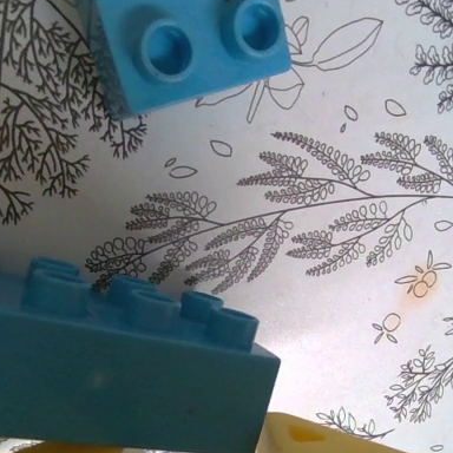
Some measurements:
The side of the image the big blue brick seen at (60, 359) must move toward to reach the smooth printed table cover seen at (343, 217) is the right.
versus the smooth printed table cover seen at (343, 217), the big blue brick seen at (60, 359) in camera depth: closer
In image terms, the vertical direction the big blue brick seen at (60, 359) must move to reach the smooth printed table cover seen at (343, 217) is up.
